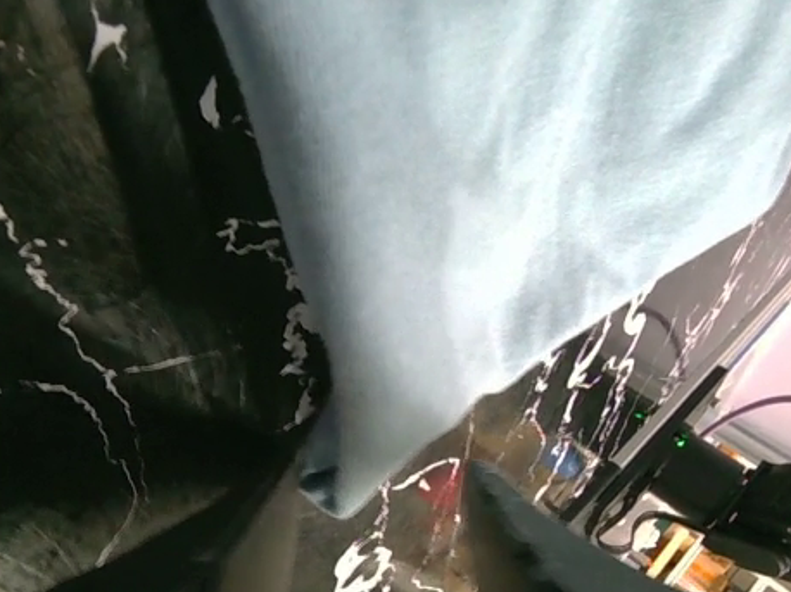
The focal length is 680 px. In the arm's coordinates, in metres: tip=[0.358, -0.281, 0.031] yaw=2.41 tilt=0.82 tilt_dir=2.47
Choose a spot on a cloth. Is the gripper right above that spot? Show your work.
Cloth: at (501, 144)
Going straight down, the gripper lands at: (372, 464)
Gap right in the image ≈ 0.037 m
Gap up in the image ≈ 0.062 m
Image right, in the arm's axes = (cos(yaw), sin(yaw)) = (cos(2.41), sin(2.41)) = (-0.744, 0.668)
Image up, in the arm's axes = (-sin(yaw), cos(yaw)) = (-0.668, -0.744)
Move = gap right · image right + gap up · image up = 0.037 · (-0.744, 0.668) + 0.062 · (-0.668, -0.744) = (-0.069, -0.021) m
Target = tip + move = (0.358, -0.281) + (-0.069, -0.021) = (0.289, -0.302) m
Distance to move = √((-0.069)² + (-0.021)²) = 0.072 m
Lined up (within 0.02 m)? 0.072 ≥ 0.02, so no
